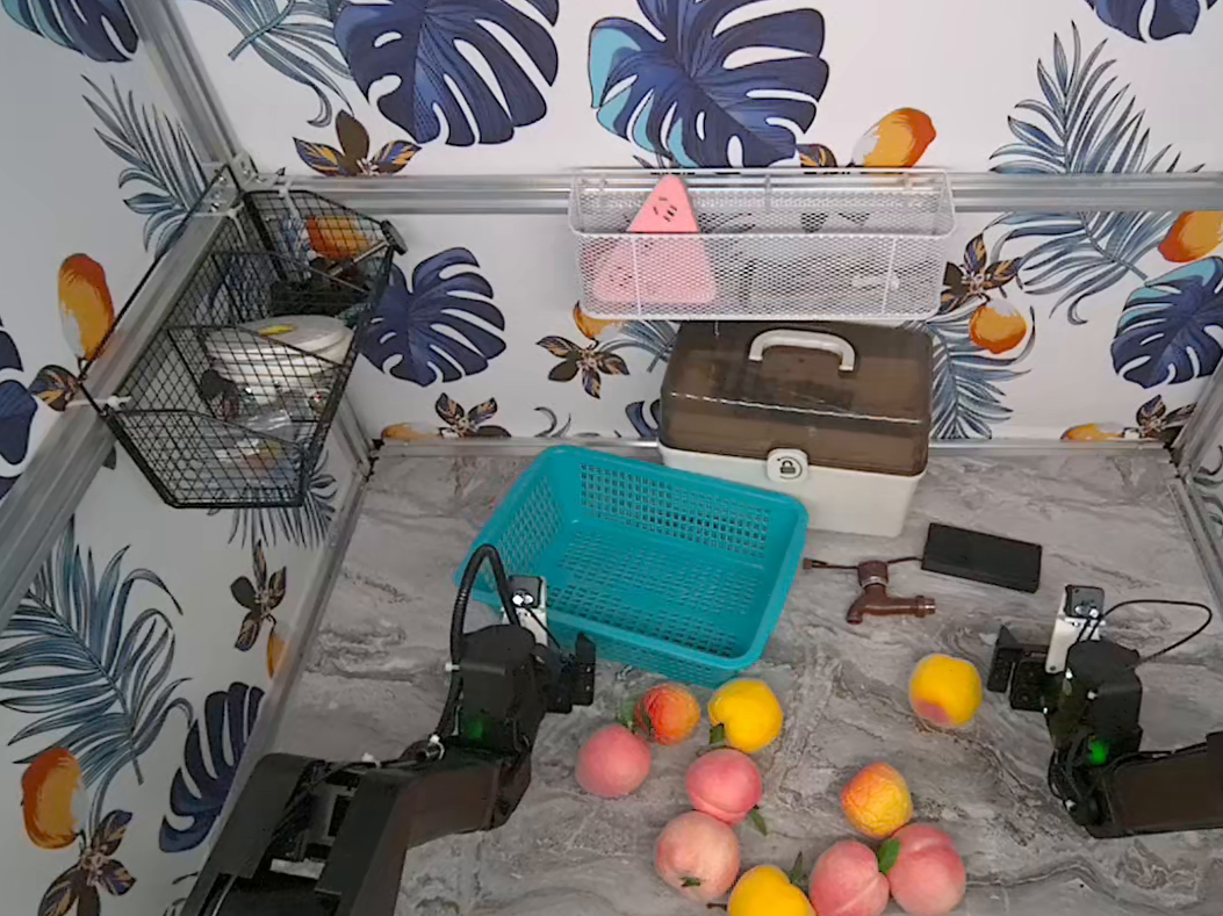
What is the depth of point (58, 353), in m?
0.72
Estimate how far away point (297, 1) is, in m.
0.82
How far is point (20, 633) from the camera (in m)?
0.67
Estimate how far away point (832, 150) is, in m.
0.94
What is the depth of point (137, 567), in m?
0.81
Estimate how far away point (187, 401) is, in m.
0.82
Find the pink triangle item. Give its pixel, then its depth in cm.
(661, 259), 91.8 cm
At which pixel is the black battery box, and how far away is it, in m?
(959, 552), 1.107 m
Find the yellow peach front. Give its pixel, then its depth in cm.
(768, 911), 78.8 cm
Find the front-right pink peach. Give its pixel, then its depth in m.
(928, 878), 0.798 m
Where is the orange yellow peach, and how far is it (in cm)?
(876, 797), 85.7 cm
